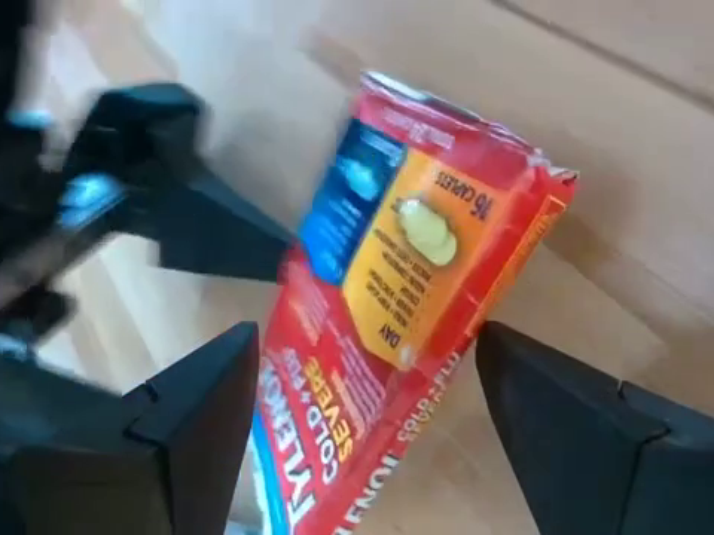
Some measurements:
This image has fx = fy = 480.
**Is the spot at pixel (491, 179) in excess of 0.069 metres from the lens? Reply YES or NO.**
YES

